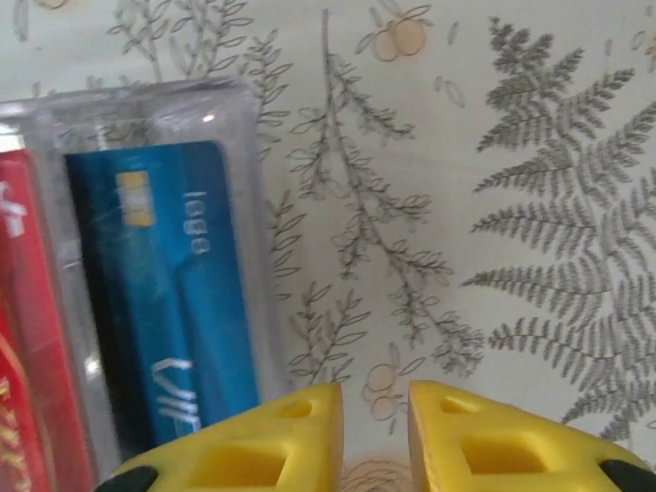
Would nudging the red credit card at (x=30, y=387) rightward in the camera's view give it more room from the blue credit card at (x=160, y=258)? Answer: no
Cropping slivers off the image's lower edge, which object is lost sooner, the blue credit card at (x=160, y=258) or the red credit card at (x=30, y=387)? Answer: the red credit card
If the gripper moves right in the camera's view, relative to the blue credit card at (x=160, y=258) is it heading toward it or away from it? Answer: away from it
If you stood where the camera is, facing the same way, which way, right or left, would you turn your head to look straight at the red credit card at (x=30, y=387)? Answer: left
